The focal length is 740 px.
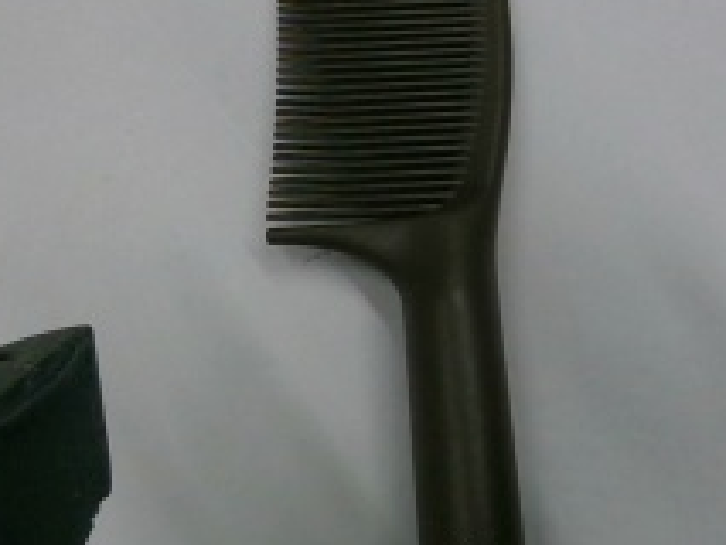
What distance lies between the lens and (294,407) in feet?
0.478

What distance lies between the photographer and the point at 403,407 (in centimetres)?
14.6

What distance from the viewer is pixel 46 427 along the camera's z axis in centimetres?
7.5

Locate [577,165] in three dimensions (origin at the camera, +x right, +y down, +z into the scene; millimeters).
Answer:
(48, -24, 163)

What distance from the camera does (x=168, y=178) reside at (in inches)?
6.26

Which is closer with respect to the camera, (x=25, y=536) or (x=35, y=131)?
(x=25, y=536)

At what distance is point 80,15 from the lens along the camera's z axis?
6.69 inches

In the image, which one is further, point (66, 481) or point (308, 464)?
point (308, 464)

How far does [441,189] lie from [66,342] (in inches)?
3.38

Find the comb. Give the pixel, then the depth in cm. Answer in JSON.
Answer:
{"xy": [441, 240], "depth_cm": 14.3}

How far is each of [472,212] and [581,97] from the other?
45 millimetres

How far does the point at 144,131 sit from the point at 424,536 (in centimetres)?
10.1

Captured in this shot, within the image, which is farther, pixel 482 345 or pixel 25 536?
pixel 482 345

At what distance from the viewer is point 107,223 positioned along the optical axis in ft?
0.510

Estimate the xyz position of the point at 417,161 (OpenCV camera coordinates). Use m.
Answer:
(0.011, -0.023, 0.153)

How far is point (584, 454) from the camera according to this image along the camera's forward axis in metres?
0.145

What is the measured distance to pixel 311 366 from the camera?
0.486 ft

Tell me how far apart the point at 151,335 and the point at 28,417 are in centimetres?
7.8
